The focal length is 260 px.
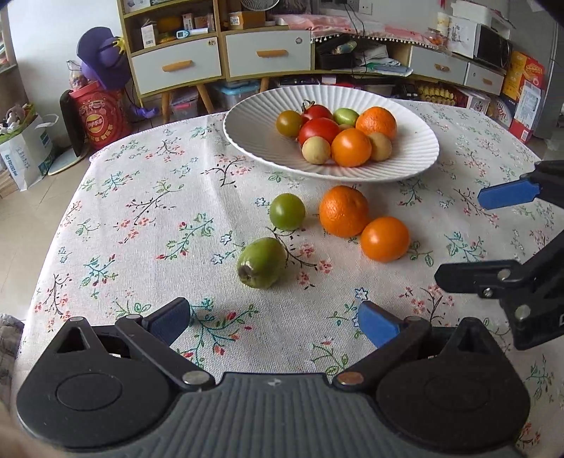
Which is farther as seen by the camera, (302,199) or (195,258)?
(302,199)

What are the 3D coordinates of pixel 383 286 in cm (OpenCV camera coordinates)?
(7.0, 2.9, 15.8)

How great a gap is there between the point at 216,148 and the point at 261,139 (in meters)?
0.060

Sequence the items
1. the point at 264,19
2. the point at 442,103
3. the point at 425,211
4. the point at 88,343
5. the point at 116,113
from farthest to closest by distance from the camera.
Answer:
the point at 442,103 > the point at 116,113 > the point at 264,19 > the point at 425,211 > the point at 88,343

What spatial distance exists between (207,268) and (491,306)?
0.207m

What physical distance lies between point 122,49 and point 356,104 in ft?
3.488

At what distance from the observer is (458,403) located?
0.040 m

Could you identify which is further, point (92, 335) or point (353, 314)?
point (353, 314)

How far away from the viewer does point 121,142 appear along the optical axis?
312mm

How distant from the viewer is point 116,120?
3.176ft

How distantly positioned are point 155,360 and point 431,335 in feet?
0.303

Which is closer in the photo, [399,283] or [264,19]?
[399,283]

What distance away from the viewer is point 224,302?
0.155 metres

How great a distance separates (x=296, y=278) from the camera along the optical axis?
165mm

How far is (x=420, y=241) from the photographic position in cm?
17.8

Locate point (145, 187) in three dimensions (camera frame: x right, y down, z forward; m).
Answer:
(-0.129, -0.054, 0.238)

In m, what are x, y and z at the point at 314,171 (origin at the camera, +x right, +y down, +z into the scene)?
(0.030, -0.052, 0.189)

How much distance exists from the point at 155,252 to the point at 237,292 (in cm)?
7.4

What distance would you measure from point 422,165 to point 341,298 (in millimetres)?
123

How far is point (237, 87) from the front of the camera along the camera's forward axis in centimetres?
101.8

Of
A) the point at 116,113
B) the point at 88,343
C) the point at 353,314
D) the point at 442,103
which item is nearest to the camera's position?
the point at 88,343

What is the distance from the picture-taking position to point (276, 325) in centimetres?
14.6

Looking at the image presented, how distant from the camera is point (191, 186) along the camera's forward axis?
0.232 meters
